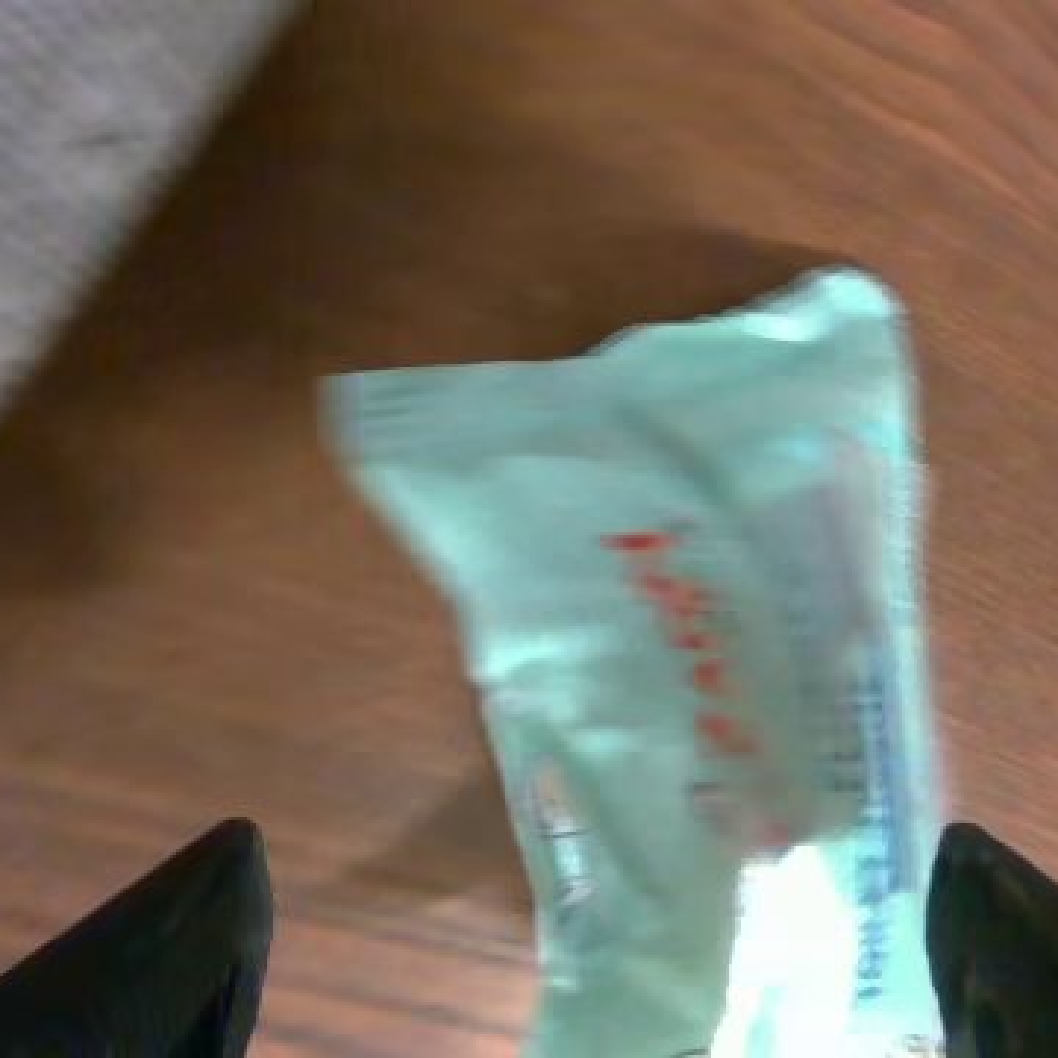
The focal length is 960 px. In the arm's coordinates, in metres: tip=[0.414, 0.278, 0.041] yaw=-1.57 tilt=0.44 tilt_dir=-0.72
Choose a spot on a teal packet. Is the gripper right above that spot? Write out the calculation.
Teal packet: at (674, 630)
Spot straight below the gripper: (497, 734)
Offset right in the picture ≈ 0.024 m
Offset up in the picture ≈ 0.016 m
Picture right, in the arm's axes = (cos(yaw), sin(yaw)) = (cos(-1.57), sin(-1.57)) = (0.001, -1.000)
Picture up, in the arm's axes = (-sin(yaw), cos(yaw)) = (1.000, 0.001)
Move = offset right × picture right + offset up × picture up = 0.024 × (0.001, -1.000) + 0.016 × (1.000, 0.001) = (0.016, -0.024) m
Goal = tip + move = (0.414, 0.278) + (0.016, -0.024) = (0.430, 0.254) m
Distance to move = √(0.016² + (-0.024)²) = 0.029 m
Lined up (within 0.02 m)? 0.029 ≥ 0.02, so no
